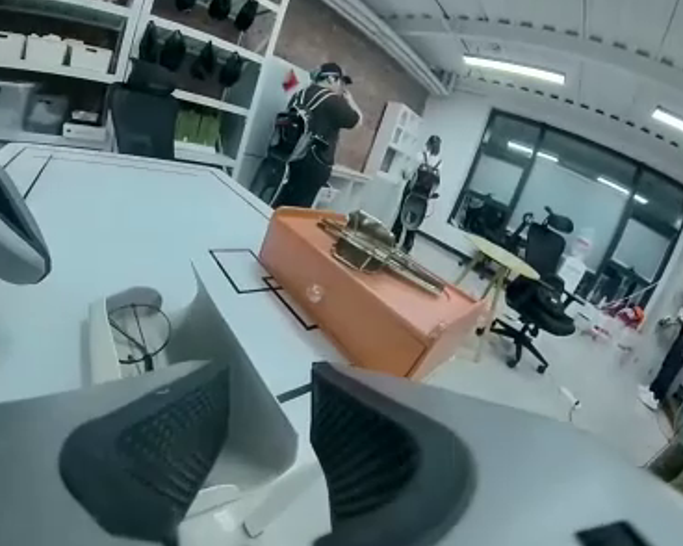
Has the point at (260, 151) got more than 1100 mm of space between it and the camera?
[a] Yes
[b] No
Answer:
[a] Yes
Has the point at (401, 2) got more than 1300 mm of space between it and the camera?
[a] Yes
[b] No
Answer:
[a] Yes
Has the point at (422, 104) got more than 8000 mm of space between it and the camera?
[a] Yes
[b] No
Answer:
[b] No
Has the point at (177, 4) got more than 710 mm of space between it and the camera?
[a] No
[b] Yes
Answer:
[b] Yes
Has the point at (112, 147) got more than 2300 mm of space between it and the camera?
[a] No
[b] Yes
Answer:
[a] No
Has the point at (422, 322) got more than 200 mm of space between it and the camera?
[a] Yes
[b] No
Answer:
[a] Yes
